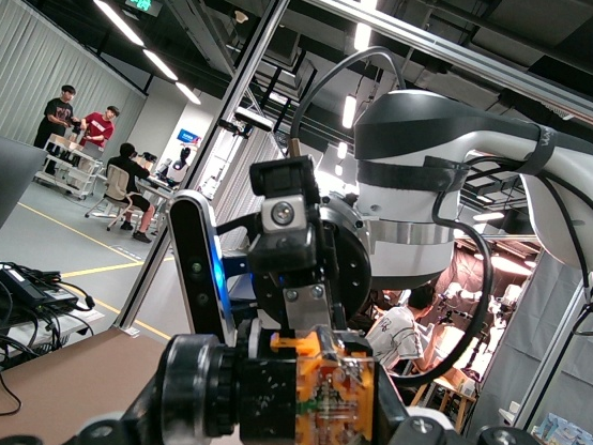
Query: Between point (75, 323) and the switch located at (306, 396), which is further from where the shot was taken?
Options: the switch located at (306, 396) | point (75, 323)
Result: point (75, 323)
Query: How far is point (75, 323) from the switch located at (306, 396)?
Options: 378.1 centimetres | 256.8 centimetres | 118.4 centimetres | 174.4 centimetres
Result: 118.4 centimetres
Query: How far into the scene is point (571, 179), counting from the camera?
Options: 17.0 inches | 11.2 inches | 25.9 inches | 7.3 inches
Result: 17.0 inches
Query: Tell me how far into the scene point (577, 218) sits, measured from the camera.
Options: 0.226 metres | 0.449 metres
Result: 0.449 metres
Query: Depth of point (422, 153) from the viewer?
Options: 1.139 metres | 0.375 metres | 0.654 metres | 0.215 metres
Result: 0.375 metres
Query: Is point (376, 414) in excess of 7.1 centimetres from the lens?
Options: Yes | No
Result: Yes
